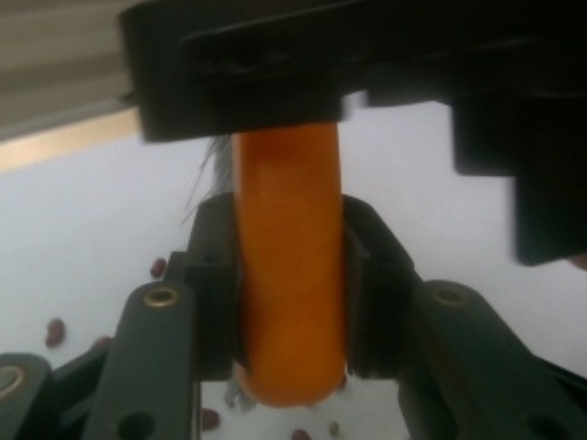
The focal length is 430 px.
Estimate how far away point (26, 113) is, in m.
1.400
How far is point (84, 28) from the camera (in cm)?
138.6
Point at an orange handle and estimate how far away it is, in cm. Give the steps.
Position in the image: (292, 262)
Edge pixels: (242, 266), (341, 264)
Size in the image = sqrt((341 - 242)^2 + (266 - 264)^2) = 99 px
True size: about 2.0 cm
Depth = focal length * true size / size in the image = 430 * 2.0 / 99 = 8.7 cm
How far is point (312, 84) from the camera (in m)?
0.069
